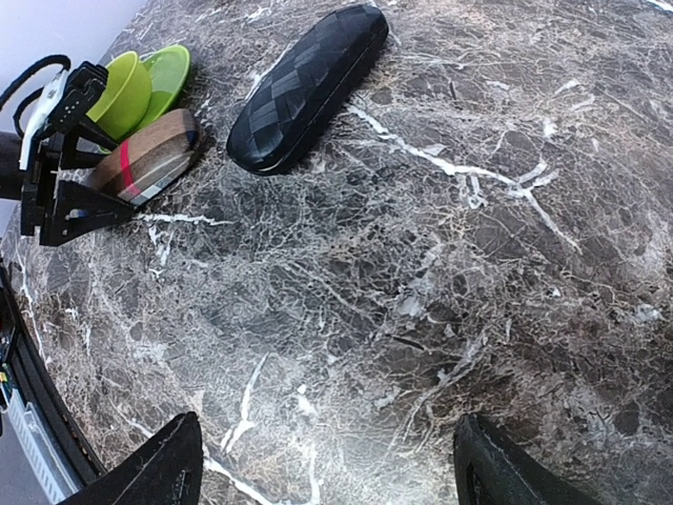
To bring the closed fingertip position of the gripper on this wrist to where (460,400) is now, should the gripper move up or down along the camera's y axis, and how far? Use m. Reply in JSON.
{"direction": "down", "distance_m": 0.021}

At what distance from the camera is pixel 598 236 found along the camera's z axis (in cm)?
15.5

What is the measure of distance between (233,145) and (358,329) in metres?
0.144

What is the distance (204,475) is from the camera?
0.199 m

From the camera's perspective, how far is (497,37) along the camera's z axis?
21.3 cm

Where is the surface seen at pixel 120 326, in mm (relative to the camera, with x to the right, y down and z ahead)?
(-175, 62, 267)

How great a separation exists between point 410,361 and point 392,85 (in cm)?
18.3

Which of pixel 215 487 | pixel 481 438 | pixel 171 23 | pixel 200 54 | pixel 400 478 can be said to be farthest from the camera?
pixel 171 23

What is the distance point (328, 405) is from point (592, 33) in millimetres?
318

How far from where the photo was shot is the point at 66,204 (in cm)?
22.4

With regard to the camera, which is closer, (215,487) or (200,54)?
(215,487)

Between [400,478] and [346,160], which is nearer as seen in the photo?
[400,478]

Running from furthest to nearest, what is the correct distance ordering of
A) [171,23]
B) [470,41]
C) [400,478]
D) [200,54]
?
[171,23] > [200,54] > [470,41] > [400,478]

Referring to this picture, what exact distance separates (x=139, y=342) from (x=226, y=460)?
118 mm

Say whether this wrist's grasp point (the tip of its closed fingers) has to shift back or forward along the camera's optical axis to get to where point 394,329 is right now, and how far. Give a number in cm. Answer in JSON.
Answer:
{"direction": "forward", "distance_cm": 9.2}

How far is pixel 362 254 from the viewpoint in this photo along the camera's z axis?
0.205 meters

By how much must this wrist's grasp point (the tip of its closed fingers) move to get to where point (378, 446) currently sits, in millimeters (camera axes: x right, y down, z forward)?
(26, 49, 75)

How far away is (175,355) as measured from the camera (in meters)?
0.236

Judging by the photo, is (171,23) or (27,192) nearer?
(27,192)

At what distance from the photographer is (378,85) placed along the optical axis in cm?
23.8

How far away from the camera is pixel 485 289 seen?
17.3 cm

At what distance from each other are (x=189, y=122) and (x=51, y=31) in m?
0.536

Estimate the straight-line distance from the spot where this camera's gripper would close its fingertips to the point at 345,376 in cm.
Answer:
9.6

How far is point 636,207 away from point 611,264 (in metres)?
0.039

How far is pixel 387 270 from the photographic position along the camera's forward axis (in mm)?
197

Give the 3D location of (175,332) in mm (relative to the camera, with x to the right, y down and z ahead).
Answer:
(-110, 57, 241)

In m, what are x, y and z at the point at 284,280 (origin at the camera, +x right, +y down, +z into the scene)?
(-0.026, 0.016, 0.219)
